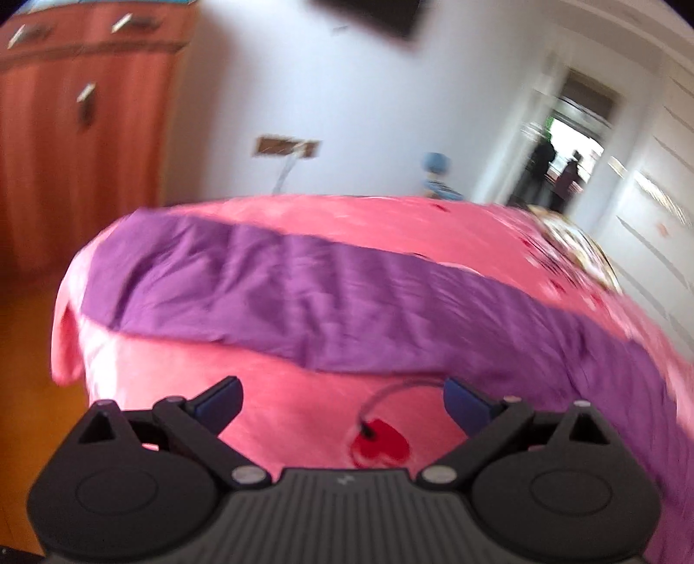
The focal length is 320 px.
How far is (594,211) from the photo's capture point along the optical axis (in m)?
1.883

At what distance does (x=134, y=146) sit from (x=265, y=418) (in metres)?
0.799

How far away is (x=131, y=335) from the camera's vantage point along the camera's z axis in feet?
0.652

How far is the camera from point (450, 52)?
1.386 meters

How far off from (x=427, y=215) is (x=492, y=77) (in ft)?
6.726

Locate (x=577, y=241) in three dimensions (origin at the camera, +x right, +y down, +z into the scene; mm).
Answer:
(736, -208, 827)

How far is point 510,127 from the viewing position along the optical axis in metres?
2.182

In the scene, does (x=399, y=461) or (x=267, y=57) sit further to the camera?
(x=267, y=57)

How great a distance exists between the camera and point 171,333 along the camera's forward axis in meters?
0.188

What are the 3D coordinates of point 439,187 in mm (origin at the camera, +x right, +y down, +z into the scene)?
(623, -797, 2001)

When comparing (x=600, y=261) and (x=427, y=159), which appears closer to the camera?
(x=600, y=261)

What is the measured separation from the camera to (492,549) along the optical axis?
0.038 metres

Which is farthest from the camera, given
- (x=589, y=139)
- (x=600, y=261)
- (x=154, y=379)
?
(x=589, y=139)

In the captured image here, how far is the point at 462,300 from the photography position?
0.304m

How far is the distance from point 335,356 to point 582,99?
135.02 inches

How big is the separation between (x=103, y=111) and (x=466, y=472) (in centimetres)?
87.4

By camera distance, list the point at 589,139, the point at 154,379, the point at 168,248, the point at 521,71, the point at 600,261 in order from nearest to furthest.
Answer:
the point at 154,379 → the point at 168,248 → the point at 600,261 → the point at 521,71 → the point at 589,139

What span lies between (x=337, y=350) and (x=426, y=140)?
1.957 meters

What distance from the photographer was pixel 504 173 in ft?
7.660

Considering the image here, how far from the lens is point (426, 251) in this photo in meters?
0.456

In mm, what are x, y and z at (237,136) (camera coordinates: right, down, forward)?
(-423, -665, 1093)

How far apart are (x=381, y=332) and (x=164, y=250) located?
173mm

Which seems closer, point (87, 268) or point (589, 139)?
point (87, 268)
